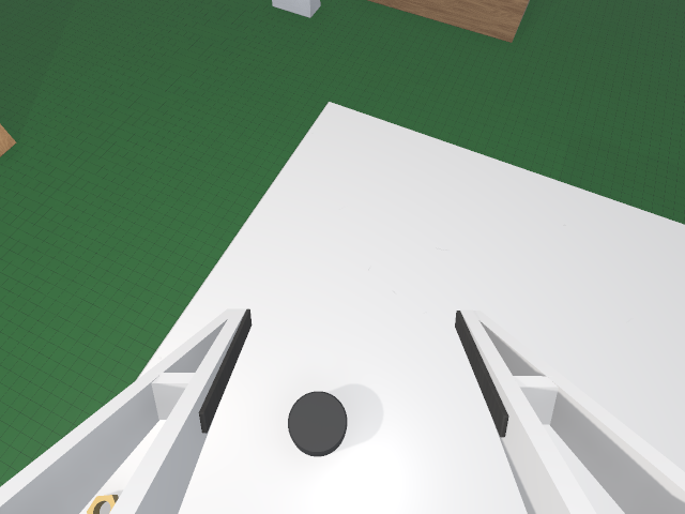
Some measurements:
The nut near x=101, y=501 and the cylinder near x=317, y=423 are 169mm apart.
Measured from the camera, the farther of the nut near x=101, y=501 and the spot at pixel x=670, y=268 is the spot at pixel x=670, y=268.
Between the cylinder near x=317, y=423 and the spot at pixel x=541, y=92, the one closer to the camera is the cylinder near x=317, y=423.
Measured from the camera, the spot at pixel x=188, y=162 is 1390mm away.
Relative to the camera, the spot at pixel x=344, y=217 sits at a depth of 465mm.
